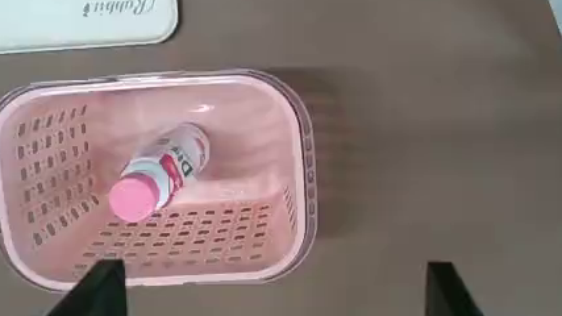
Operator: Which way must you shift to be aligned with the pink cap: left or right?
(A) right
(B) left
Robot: B
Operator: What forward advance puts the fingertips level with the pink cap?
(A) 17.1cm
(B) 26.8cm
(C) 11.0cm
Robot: B
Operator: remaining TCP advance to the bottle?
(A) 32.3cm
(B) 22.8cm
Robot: A
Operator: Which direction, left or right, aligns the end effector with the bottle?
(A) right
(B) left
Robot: B
